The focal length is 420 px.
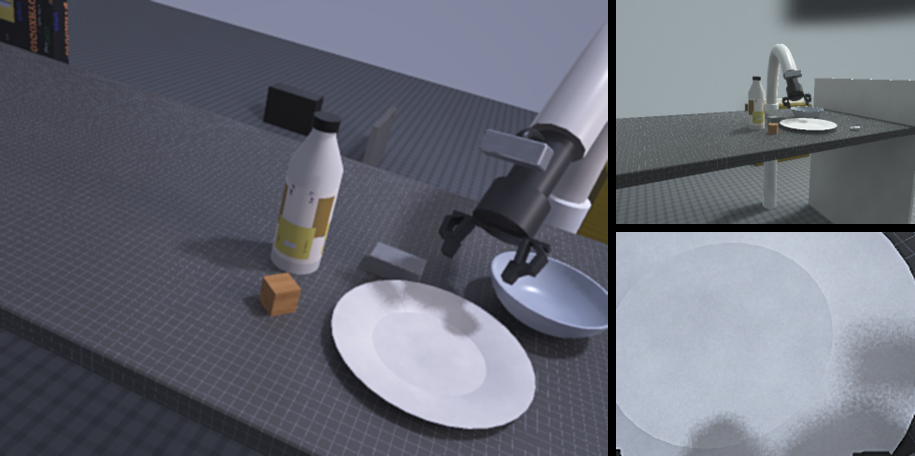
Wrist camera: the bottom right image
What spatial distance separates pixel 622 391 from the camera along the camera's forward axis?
0.202 metres

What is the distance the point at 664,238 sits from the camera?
24.3 cm

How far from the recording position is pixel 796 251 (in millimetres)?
229

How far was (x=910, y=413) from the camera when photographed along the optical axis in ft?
0.559

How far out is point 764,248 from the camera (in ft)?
0.771

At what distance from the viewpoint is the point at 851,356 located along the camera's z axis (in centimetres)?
19.3

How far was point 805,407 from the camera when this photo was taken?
0.187m
